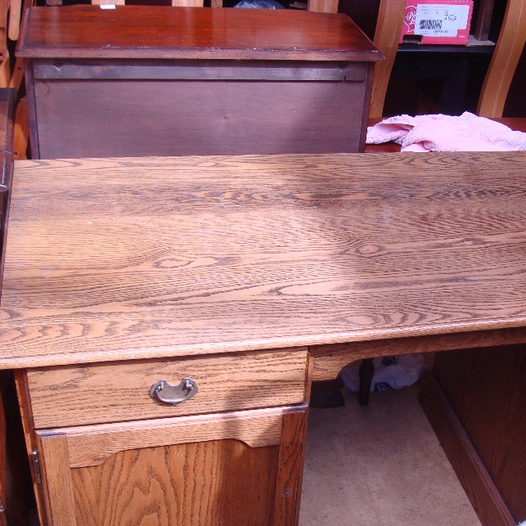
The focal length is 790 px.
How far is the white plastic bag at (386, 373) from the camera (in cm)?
253.1
